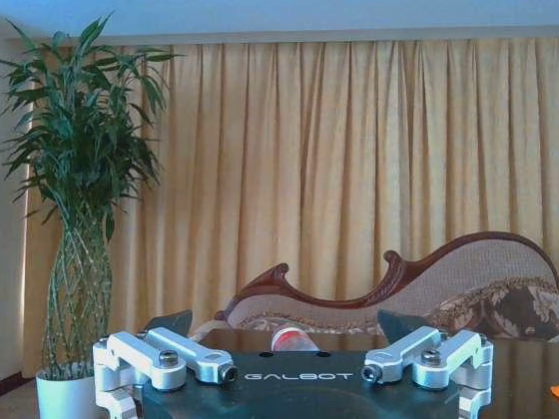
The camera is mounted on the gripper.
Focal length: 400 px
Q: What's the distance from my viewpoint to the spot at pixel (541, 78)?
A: 2.62 meters.
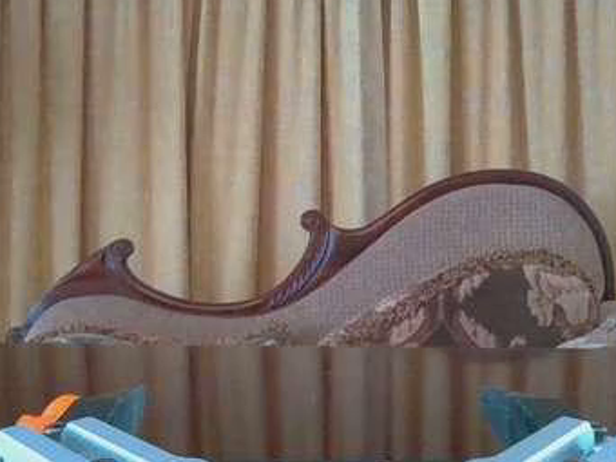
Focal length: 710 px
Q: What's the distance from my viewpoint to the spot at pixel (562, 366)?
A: 0.70 meters.
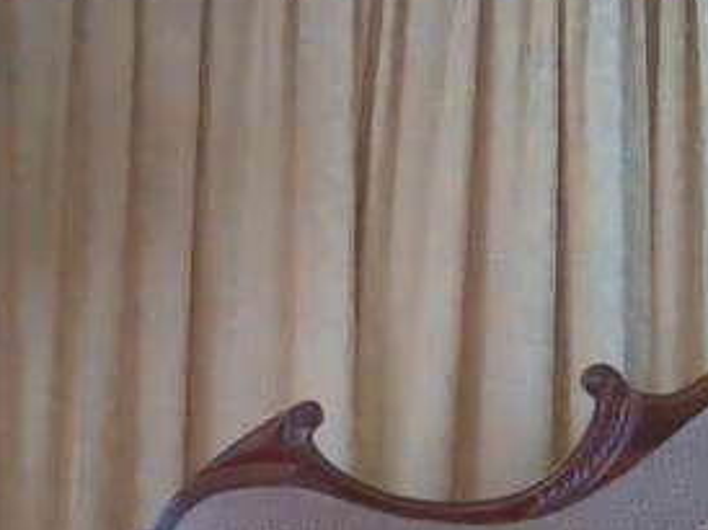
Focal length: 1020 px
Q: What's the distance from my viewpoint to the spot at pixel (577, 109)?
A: 2.52 meters.
